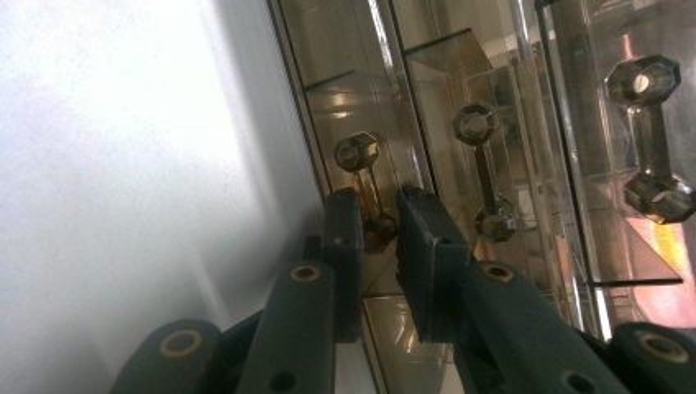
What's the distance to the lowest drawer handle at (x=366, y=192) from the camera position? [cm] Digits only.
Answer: 9.2
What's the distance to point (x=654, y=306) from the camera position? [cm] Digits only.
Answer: 7.5
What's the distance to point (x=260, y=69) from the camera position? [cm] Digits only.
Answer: 10.1
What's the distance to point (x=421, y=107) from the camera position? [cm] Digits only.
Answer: 9.7
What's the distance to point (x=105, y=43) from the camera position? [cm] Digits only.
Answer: 6.4
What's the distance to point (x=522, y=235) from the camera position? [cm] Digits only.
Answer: 9.0
